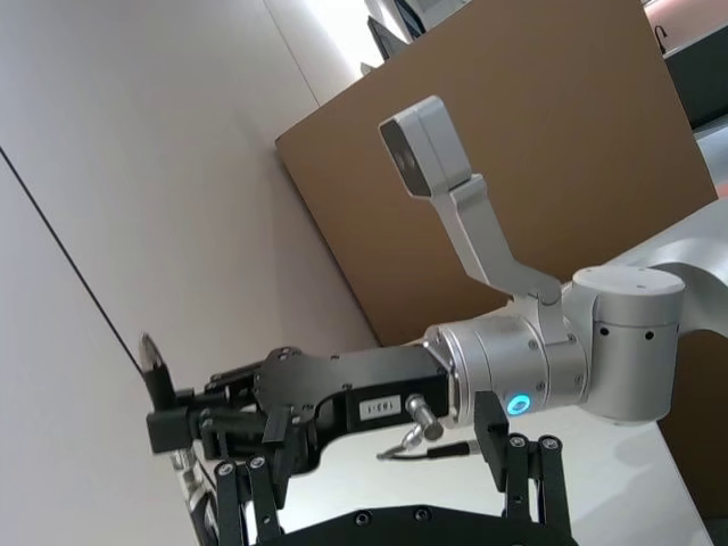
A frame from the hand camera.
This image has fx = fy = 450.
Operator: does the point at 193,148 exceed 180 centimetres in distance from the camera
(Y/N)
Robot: N.
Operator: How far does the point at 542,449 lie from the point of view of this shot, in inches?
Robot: 6 inches from the camera.
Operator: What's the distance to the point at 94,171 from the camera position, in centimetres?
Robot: Close to 60 centimetres.
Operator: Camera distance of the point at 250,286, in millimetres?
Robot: About 789 millimetres from the camera.
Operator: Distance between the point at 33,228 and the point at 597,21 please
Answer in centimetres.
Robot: The distance is about 85 centimetres.
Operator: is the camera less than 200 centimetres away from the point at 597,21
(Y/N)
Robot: Y.
